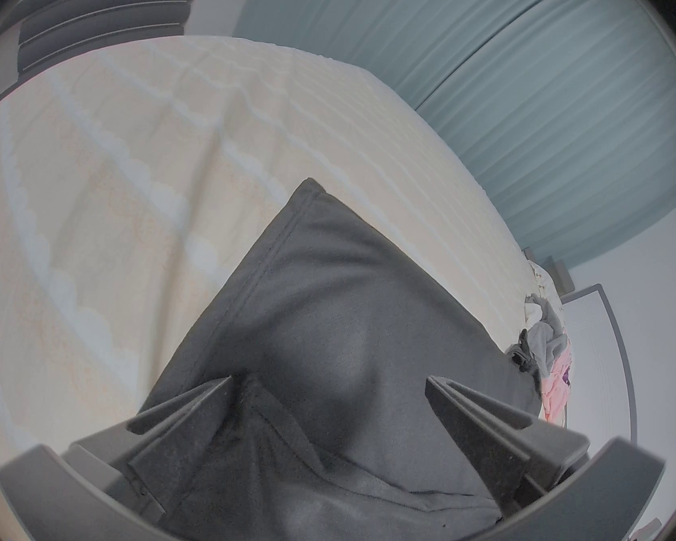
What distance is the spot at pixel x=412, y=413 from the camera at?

about 132 millimetres

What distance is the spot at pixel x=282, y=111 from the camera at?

about 209 millimetres

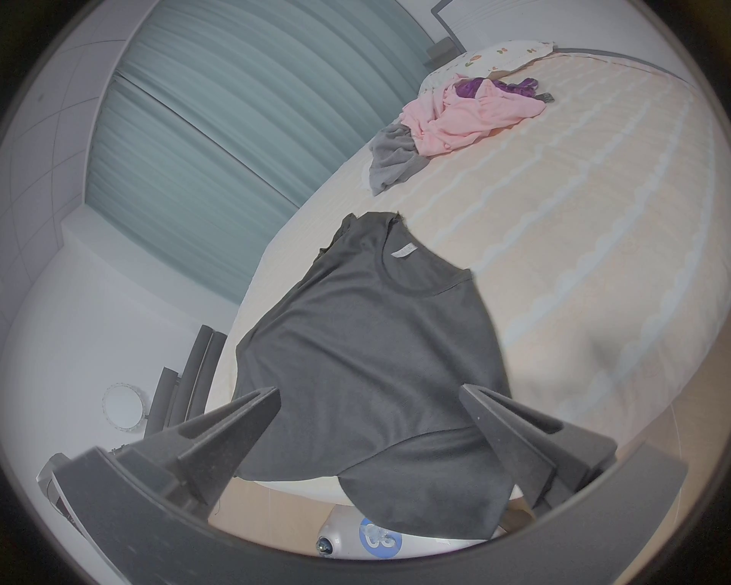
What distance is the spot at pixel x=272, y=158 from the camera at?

about 1279 millimetres

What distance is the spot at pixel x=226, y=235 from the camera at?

about 1721 millimetres

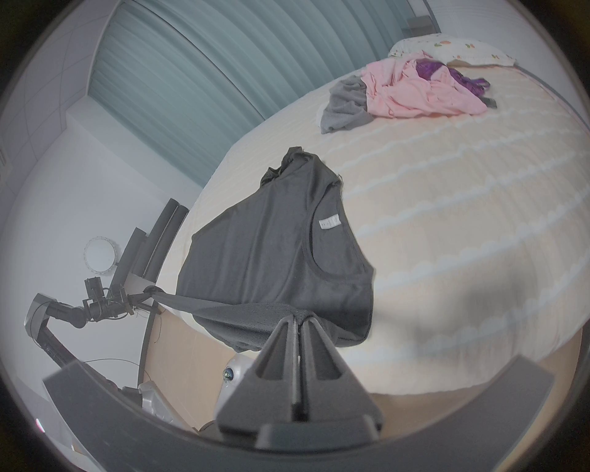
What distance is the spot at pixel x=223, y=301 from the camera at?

about 296 millimetres

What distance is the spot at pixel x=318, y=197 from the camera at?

about 283 millimetres

